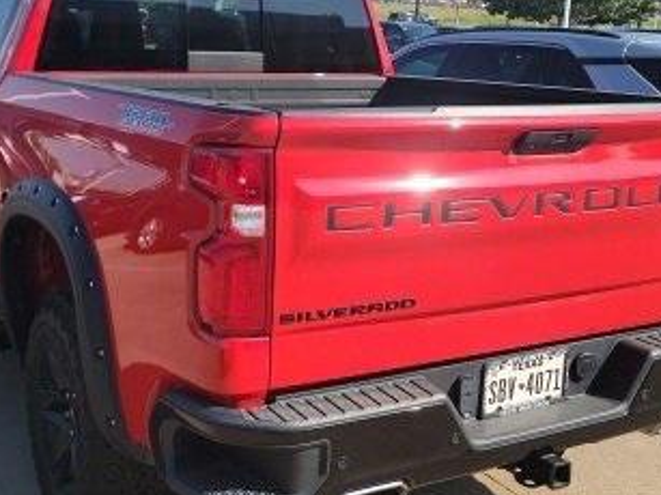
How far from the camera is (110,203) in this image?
2.86 m

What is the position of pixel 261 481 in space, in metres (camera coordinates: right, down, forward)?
(-0.17, 0.57, 2.51)

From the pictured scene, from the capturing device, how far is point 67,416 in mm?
3356

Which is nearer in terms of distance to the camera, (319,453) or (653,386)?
(319,453)

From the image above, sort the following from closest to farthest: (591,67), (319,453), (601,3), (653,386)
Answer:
(319,453) → (653,386) → (591,67) → (601,3)

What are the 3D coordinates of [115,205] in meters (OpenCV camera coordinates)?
(-0.60, -0.12, 2.83)

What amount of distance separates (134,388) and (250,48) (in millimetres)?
2208

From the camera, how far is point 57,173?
330 cm

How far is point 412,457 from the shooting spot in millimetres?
2621

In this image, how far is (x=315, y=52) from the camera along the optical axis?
4.77 meters

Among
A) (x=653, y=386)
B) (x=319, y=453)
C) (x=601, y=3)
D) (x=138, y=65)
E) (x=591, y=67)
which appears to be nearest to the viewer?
(x=319, y=453)

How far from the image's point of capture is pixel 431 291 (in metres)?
2.69

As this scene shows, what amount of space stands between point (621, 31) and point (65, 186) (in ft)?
12.8

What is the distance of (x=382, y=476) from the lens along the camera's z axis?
8.50ft

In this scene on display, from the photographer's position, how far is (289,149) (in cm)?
237

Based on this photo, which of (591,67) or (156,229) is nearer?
(156,229)

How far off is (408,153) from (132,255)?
797 mm

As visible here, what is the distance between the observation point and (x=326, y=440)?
247 centimetres

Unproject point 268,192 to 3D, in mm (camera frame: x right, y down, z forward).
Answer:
(-147, -129, 2380)

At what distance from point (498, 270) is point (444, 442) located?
0.49m

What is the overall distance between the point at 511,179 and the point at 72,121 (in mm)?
1389

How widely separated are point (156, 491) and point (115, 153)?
112cm

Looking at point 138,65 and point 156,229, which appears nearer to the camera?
point 156,229
